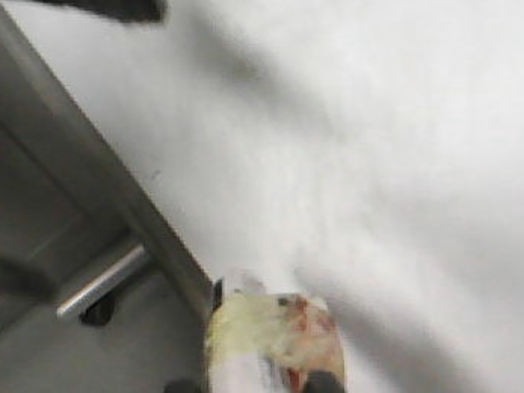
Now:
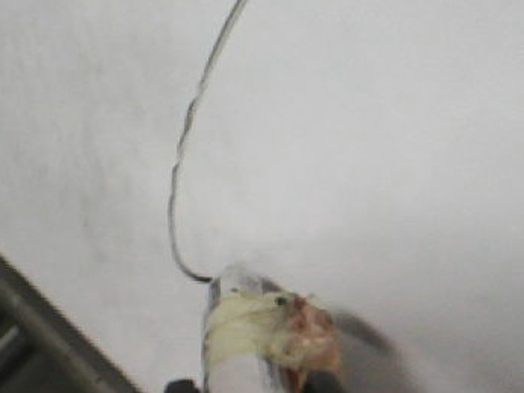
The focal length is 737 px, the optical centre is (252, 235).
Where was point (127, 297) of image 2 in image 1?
hidden
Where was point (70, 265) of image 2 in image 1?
hidden
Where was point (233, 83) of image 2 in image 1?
[502, 199]
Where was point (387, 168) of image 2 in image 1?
out of view
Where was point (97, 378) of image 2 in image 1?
out of view
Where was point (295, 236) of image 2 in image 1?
out of view
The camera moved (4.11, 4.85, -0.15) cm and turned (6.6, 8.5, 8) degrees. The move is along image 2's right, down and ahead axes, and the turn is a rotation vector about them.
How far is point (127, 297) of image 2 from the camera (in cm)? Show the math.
Match in image 1: hidden, so can't triangulate
Depth by eye ≈ 26.0 cm
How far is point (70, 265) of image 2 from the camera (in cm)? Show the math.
Match in image 1: hidden, so can't triangulate
Depth by eye ≈ 28.2 cm
